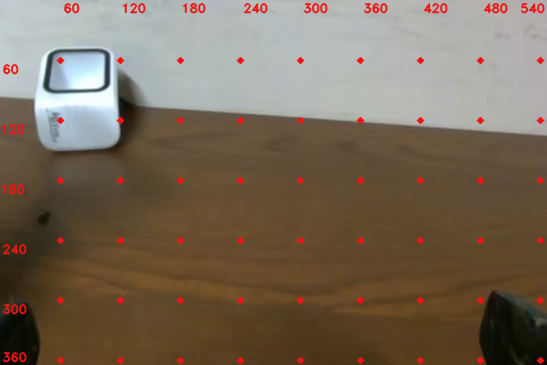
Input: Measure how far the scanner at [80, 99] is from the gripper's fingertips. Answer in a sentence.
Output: The scanner at [80, 99] sits 43.9 cm from the gripper's fingertips.
